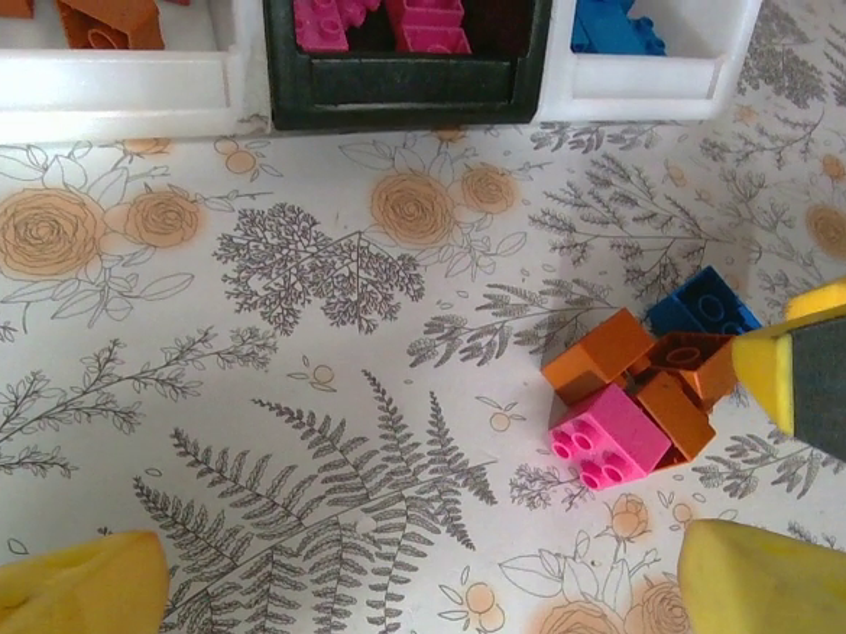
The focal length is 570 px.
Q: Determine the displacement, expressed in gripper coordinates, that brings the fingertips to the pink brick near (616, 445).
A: It's 72 millimetres right, 48 millimetres down and 99 millimetres forward in the gripper's frame.
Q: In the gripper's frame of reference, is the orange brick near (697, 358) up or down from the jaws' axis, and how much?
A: It's 34 millimetres down.
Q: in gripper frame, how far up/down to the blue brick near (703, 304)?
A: The up/down move of the end effector in its own frame that lines it up with the blue brick near (703, 304) is 22 millimetres down.
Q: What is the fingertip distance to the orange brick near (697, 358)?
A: The gap is 186 millimetres.
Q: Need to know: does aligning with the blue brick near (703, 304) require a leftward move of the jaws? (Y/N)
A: N.
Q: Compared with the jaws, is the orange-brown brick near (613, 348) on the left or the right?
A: right
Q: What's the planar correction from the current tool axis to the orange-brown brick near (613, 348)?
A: Move 77 millimetres right and 24 millimetres down.
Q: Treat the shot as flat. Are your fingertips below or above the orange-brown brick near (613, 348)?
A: The fingertips appear below the orange-brown brick near (613, 348) in the shot.
